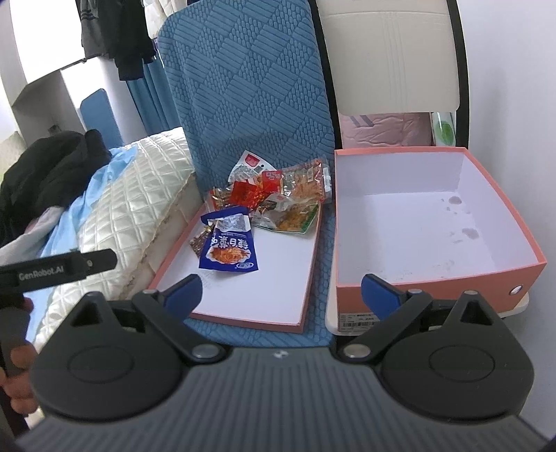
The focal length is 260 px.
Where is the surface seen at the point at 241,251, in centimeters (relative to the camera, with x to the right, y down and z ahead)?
(-8.8, 5.6, 51.1)

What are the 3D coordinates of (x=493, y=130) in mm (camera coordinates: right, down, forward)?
(620, -277, 537)

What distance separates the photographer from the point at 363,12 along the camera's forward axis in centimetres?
36.8

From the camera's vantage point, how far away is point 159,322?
67 millimetres

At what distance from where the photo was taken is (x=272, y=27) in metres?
0.388

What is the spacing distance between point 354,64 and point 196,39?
0.339 meters

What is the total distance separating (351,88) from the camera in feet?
1.560

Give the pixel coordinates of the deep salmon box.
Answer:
[434, 278]

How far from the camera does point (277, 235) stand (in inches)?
21.01

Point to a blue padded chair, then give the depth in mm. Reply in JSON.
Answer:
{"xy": [250, 104], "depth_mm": 500}

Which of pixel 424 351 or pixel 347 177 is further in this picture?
pixel 347 177

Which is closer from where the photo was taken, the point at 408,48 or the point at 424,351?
the point at 424,351

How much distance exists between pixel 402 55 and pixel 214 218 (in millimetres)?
539

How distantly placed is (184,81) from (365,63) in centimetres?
39.5

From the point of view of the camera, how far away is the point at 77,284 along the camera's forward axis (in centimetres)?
33.6

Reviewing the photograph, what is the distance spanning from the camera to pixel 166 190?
53.5cm

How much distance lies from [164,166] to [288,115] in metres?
0.336

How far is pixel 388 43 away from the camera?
1.307ft
